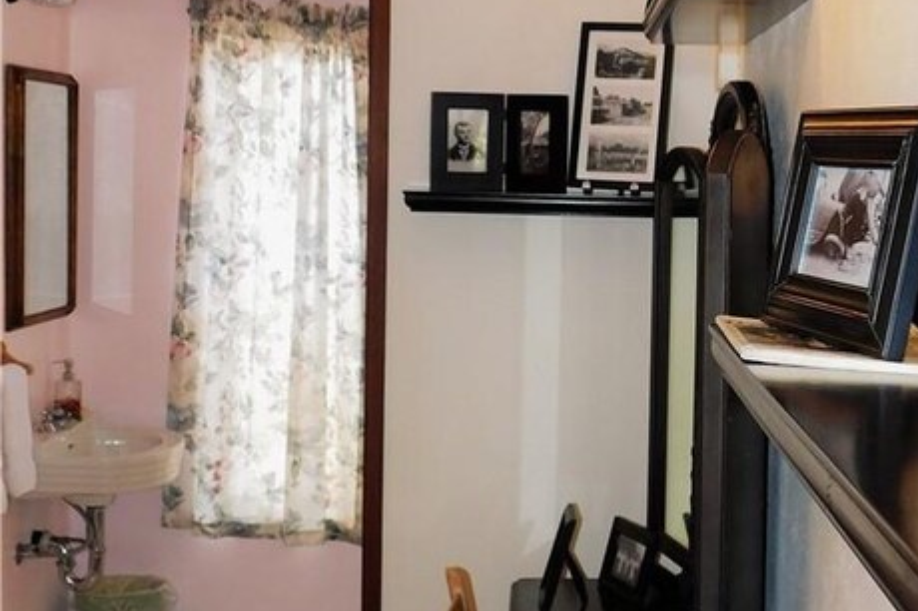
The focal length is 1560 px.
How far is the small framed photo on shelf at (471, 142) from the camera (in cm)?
360.5
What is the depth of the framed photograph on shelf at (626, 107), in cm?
358.2
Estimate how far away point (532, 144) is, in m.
3.621
